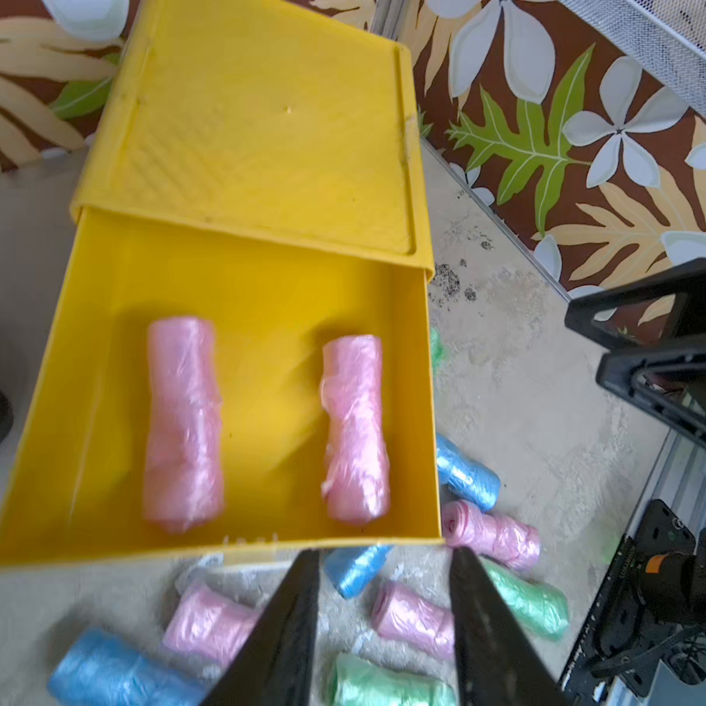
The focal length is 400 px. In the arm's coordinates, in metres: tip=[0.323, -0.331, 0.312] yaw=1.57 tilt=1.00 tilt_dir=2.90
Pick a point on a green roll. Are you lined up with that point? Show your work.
Green roll: pixel (364, 685)
Where the gripper would land, going straight down: (274, 570)
Error right in the image ≈ 0.075 m
Error up in the image ≈ -0.075 m
Image right, in the arm's axes = (cos(yaw), sin(yaw)) = (cos(1.57), sin(1.57)) = (0.001, 1.000)
Image up, in the arm's axes = (-sin(yaw), cos(yaw)) = (-1.000, 0.001)
Move = error right × image right + error up × image up = 0.075 × (0.001, 1.000) + (-0.075) × (-1.000, 0.001) = (0.075, 0.075) m
Goal = tip + move = (0.323, -0.331) + (0.075, 0.075) = (0.398, -0.256) m
Length of the move = √(0.075² + 0.075²) = 0.106 m
Lined up (within 0.02 m)? 0.106 ≥ 0.02, so no
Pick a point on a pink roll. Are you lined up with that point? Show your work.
Pink roll: pixel (183, 486)
Where the gripper would land, going straight down: (274, 570)
Error right in the image ≈ -0.063 m
Error up in the image ≈ 0.034 m
Image right, in the arm's axes = (cos(yaw), sin(yaw)) = (cos(1.57), sin(1.57)) = (0.001, 1.000)
Image up, in the arm's axes = (-sin(yaw), cos(yaw)) = (-1.000, 0.001)
Move = error right × image right + error up × image up = -0.063 × (0.001, 1.000) + 0.034 × (-1.000, 0.001) = (-0.034, -0.063) m
Goal = tip + move = (0.323, -0.331) + (-0.034, -0.063) = (0.289, -0.394) m
Length of the move = √((-0.034)² + (-0.063)²) = 0.072 m
Lined up (within 0.02 m)? 0.072 ≥ 0.02, so no
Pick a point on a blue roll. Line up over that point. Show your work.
Blue roll: pixel (470, 479)
Where the gripper would land, going straight down: (274, 570)
Error right in the image ≈ 0.184 m
Error up in the image ≈ 0.077 m
Image right, in the arm's axes = (cos(yaw), sin(yaw)) = (cos(1.57), sin(1.57)) = (0.001, 1.000)
Image up, in the arm's axes = (-sin(yaw), cos(yaw)) = (-1.000, 0.001)
Move = error right × image right + error up × image up = 0.184 × (0.001, 1.000) + 0.077 × (-1.000, 0.001) = (-0.077, 0.184) m
Goal = tip + move = (0.323, -0.331) + (-0.077, 0.184) = (0.246, -0.147) m
Length of the move = √((-0.077)² + 0.184²) = 0.199 m
Lined up already (within 0.02 m)? 0.199 ≥ 0.02, so no
